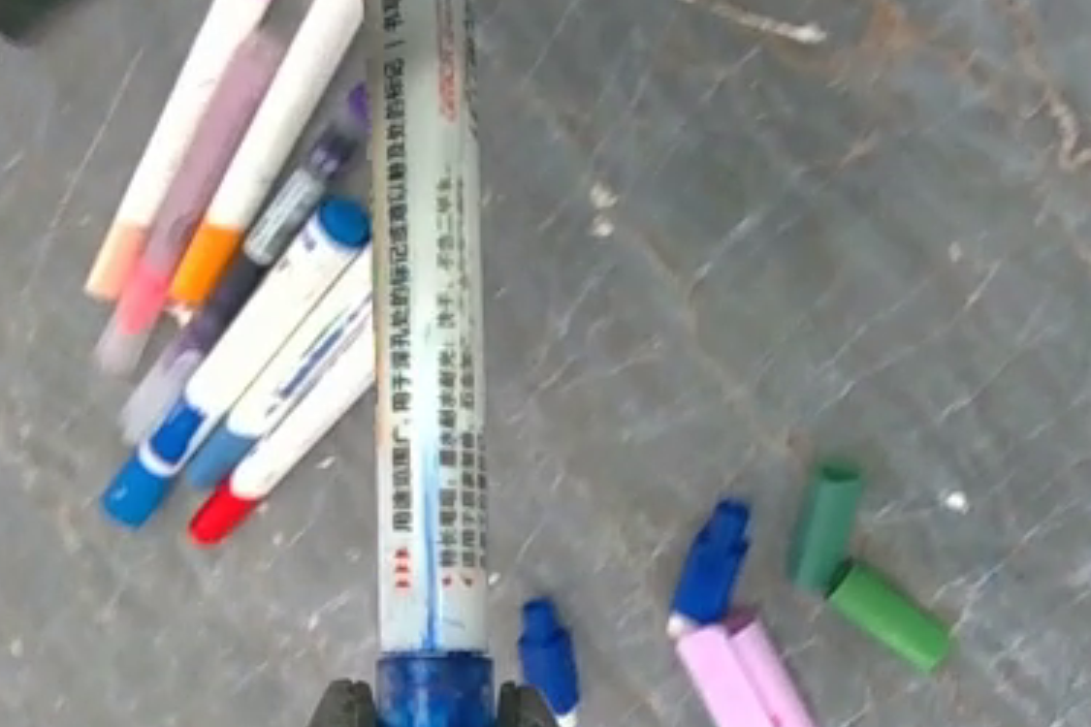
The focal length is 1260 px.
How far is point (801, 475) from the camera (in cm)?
30.9
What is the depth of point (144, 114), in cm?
35.6
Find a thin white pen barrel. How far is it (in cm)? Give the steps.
Position in the image: (429, 268)
Edge pixels: (373, 251), (478, 248)
Size in pixels = sqrt((478 - 373)^2 + (251 - 248)^2) = 105 px
Actual size: about 1.0 cm
Distance = focal length * actual size / size in pixels = 1260 * 1.0 / 105 = 12.0 cm
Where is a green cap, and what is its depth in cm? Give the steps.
Position in the image: (865, 594)
Edge pixels: (840, 579), (943, 655)
Size in pixels = sqrt((943 - 840)^2 + (655 - 579)^2) = 128 px
Actual size: about 3.1 cm
Distance = focal length * actual size / size in pixels = 1260 * 3.1 / 128 = 30.5 cm
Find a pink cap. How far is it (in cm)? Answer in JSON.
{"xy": [728, 652], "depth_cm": 32.0}
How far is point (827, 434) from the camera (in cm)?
30.1
